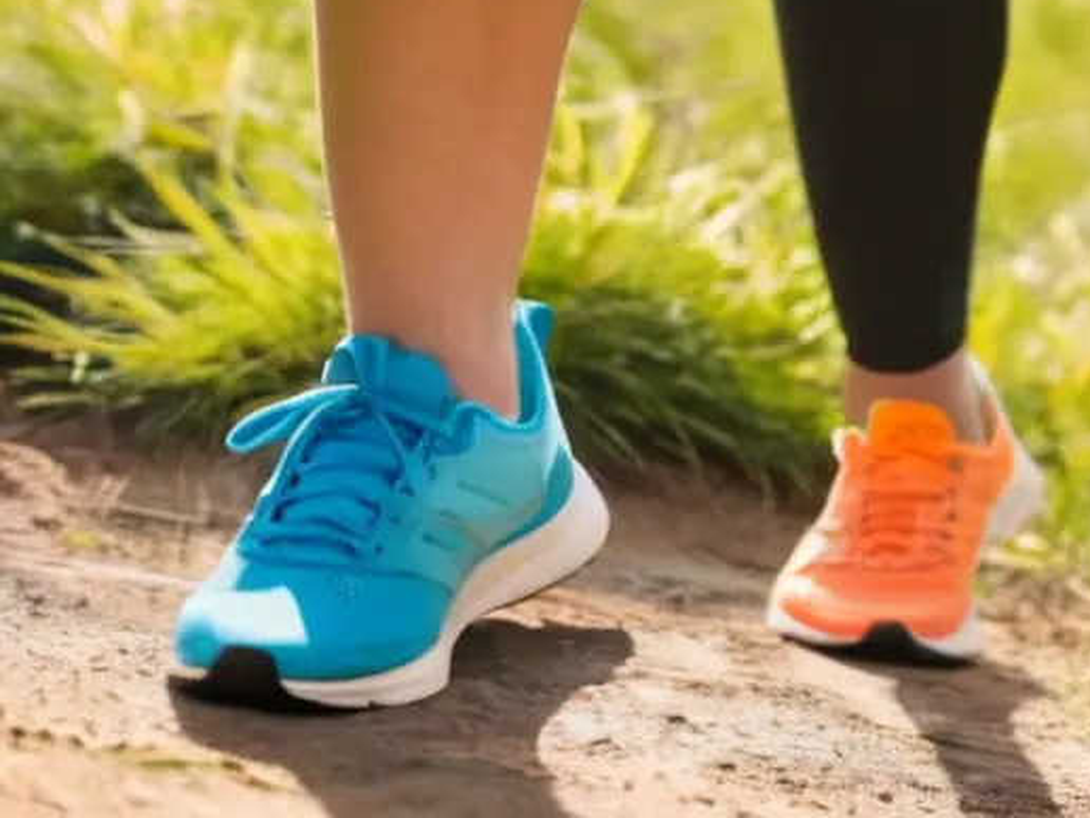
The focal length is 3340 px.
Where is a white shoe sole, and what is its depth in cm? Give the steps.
Pixel: (476, 603)
Opposite edges: (184, 679), (607, 514)
Size in the image = sqrt((607 - 184)**2 + (679 - 514)**2) = 454 px
Real size ~ 19.3 cm
Depth = focal length * real size / size in the image = 3340 * 19.3 / 454 = 142.0 cm
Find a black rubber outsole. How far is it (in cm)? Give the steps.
Pixel: (890, 649)
Opposite edges: (788, 639), (972, 662)
Size in the image = sqrt((972 - 788)**2 + (662 - 639)**2) = 185 px
Real size ~ 8.7 cm
Depth = focal length * real size / size in the image = 3340 * 8.7 / 185 = 157.1 cm
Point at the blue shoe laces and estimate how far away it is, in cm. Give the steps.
Pixel: (339, 468)
Opposite edges: (248, 529), (440, 415)
Size in the image = sqrt((440 - 248)**2 + (529 - 415)**2) = 223 px
Real size ~ 9.0 cm
Depth = focal length * real size / size in the image = 3340 * 9.0 / 223 = 134.8 cm
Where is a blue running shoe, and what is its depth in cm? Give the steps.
Pixel: (387, 531)
Opposite edges: (189, 688), (552, 396)
Size in the image = sqrt((552 - 189)**2 + (688 - 396)**2) = 466 px
Real size ~ 18.8 cm
Depth = focal length * real size / size in the image = 3340 * 18.8 / 466 = 134.7 cm
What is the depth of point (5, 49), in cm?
204.9
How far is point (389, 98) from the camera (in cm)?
135.9
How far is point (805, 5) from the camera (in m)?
1.565
